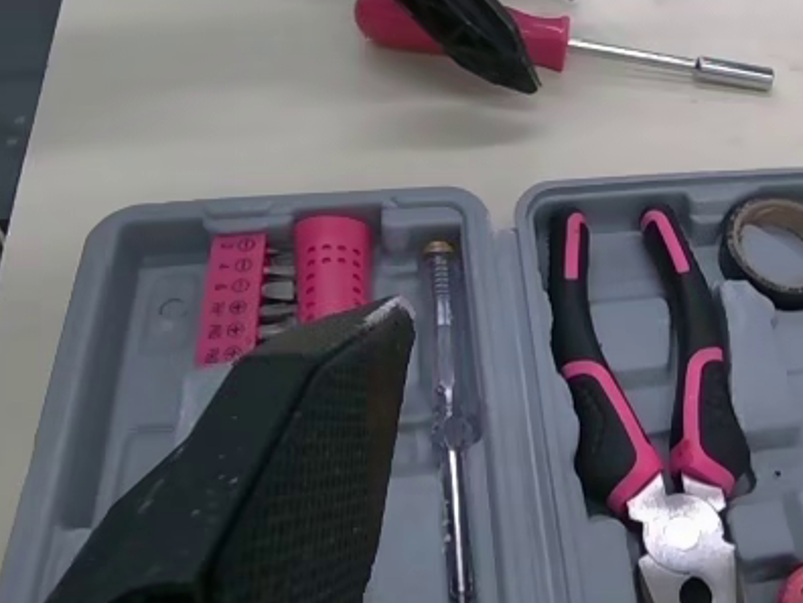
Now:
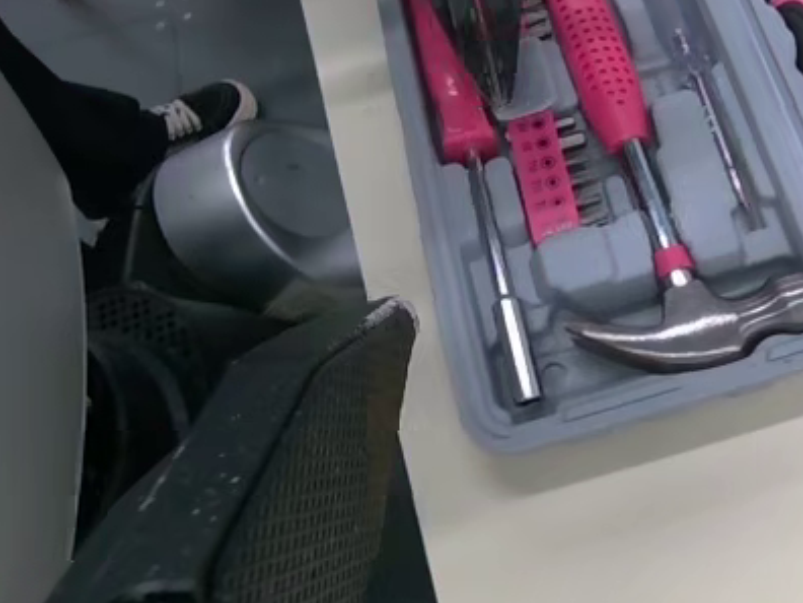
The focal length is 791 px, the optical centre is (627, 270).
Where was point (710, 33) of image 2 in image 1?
[480, 400]
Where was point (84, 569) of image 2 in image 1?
on the gripper
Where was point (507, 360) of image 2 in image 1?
out of view
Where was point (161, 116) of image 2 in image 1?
out of view
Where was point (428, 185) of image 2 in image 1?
[36, 557]
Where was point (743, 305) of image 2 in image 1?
out of view
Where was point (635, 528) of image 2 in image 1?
out of view
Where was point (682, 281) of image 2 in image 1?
out of view
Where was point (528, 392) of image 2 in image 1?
out of view
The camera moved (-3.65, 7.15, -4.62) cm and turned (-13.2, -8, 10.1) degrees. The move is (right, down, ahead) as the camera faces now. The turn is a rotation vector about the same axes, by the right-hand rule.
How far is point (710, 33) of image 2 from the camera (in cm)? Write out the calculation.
Match in image 1: (480, 400)
Lens distortion: small
Corrected for the turn = (480, 400) rotated by (13.2, 8, -10.1) degrees = (602, 230)
Disparity in y = 230 - 33 = 197 px
Pixels from centre = 230 - 270 = -40 px
Depth = (focal length * move down - pixels from centre * move ahead) / disparity = (791 * 7.15 - (-40) * (-4.62)) / 197 = (5655.65 - 184.8) / 197 = 5470.85 / 197 = 27.8 cm
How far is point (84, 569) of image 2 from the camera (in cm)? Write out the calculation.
Match in image 1: it moves with the camera, so can't triangulate
Depth ~ 5.6 cm
